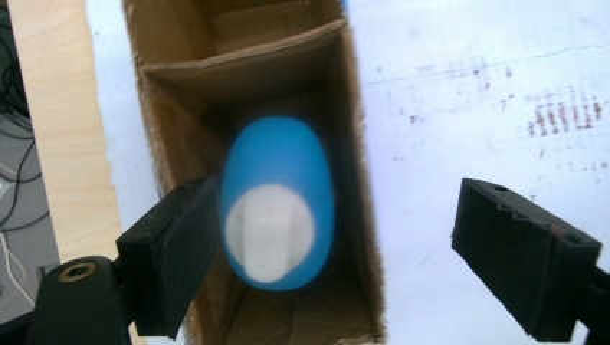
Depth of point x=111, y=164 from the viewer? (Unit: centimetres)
approx. 31.8 centimetres

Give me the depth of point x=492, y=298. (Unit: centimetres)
approx. 31.5 centimetres

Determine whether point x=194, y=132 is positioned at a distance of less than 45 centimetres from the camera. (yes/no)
yes

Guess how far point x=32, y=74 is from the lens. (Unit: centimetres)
approx. 32.6 centimetres

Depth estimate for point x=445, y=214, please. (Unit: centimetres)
approx. 31.0 centimetres

